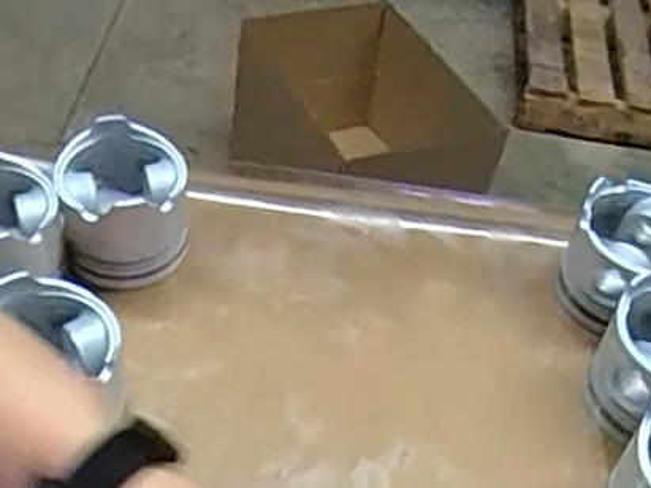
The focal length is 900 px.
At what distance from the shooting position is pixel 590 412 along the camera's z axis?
2.021ft

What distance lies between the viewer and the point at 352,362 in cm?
63.4

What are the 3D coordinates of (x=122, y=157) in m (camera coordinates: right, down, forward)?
(-0.152, -0.065, 0.677)

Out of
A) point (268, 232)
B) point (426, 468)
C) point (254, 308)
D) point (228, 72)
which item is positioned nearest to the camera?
point (426, 468)

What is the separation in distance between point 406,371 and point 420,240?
0.125 metres

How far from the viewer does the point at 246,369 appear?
62.5 centimetres

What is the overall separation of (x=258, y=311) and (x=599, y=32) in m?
1.911

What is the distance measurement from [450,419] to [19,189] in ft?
1.110

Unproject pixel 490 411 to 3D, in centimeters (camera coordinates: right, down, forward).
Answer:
(11.3, 11.5, 62.1)

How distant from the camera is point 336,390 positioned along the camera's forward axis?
0.618m

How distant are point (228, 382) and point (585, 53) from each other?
6.159 feet

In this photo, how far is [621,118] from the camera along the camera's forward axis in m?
2.076

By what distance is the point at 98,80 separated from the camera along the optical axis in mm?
2323

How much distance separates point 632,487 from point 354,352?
204 millimetres

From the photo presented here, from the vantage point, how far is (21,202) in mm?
615

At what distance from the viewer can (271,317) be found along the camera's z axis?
64.7 cm

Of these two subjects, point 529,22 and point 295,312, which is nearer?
point 295,312

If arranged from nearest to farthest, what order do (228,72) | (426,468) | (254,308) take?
(426,468), (254,308), (228,72)

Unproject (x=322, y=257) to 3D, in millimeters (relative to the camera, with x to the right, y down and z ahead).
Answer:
(-2, 10, 699)

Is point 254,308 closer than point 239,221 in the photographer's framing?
Yes

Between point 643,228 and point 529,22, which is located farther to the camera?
point 529,22

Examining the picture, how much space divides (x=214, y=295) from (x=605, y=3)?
199.5 centimetres

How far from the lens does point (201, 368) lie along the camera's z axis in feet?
2.045
